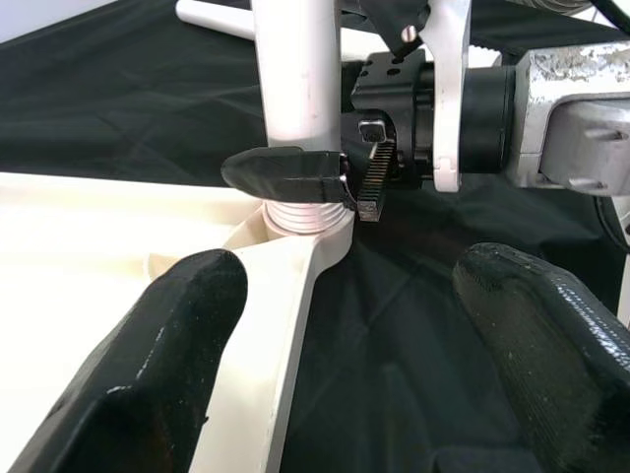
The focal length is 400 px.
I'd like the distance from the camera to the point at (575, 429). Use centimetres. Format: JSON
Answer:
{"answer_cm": 6.1}
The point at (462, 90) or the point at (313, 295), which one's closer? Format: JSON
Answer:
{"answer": "point at (462, 90)"}
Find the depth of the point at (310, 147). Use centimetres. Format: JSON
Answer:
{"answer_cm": 19.0}
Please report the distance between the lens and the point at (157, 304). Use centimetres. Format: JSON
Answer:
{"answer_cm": 6.8}
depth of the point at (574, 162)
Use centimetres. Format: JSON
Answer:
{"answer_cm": 15.6}
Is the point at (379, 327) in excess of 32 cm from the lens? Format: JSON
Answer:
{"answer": false}
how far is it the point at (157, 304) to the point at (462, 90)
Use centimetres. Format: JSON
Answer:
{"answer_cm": 13.9}
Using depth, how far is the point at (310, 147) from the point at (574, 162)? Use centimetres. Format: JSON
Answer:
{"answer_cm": 11.1}
